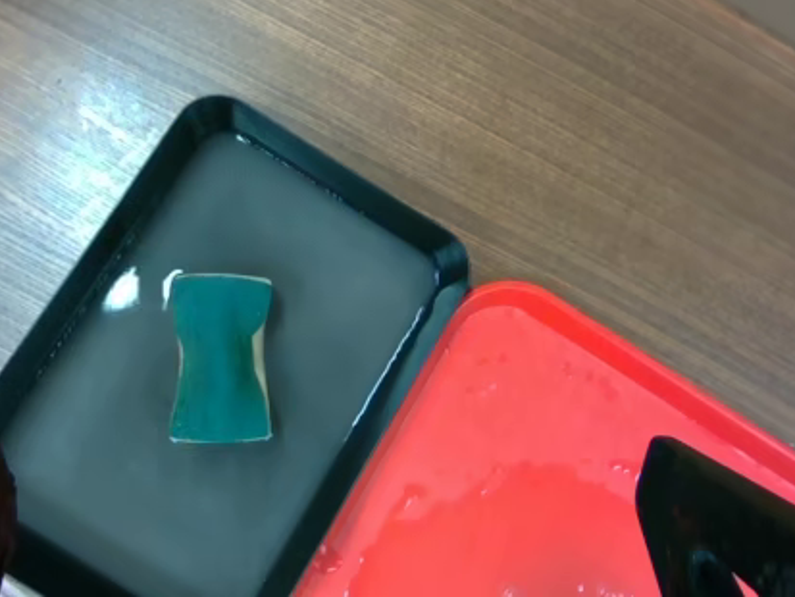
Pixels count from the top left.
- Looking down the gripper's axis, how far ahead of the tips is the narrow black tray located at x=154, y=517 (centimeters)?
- Roughly 17.7 cm.
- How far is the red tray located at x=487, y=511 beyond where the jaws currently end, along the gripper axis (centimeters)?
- Roughly 19.3 cm.
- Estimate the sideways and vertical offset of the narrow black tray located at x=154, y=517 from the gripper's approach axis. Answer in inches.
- Move the gripper 3.8 in to the left and 8.5 in down.
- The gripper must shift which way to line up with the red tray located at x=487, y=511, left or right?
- The red tray located at x=487, y=511? right.
